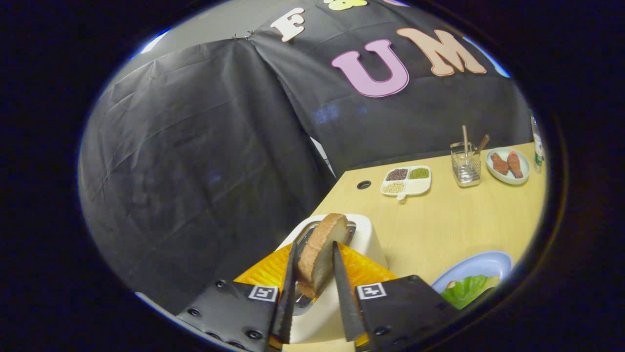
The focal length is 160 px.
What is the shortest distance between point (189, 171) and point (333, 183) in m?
0.758

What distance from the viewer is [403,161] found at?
689 millimetres

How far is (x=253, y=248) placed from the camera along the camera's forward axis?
0.574 metres

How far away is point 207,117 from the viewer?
0.478 meters

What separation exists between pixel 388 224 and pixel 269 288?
1.170ft

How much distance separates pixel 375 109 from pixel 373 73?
20.6 centimetres

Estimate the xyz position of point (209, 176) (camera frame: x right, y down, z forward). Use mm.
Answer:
(-384, -23, 486)

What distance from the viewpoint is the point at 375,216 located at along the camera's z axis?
15.72 inches

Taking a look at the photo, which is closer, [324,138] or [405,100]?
[405,100]

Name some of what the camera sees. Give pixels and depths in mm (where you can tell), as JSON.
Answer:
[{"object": "bread", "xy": [320, 252]}, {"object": "toaster", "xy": [364, 239], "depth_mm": 153}]

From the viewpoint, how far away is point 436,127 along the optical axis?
0.512 m

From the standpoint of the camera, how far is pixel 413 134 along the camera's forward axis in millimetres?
597

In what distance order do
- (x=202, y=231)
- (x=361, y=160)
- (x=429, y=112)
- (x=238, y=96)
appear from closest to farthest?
(x=202, y=231)
(x=429, y=112)
(x=238, y=96)
(x=361, y=160)

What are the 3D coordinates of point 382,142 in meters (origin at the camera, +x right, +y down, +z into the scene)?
(0.314, -0.218, 0.699)

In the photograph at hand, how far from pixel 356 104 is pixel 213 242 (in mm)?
904

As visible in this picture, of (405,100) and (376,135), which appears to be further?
(376,135)

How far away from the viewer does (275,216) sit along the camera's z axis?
670 mm

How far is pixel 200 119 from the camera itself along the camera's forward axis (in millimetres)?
455
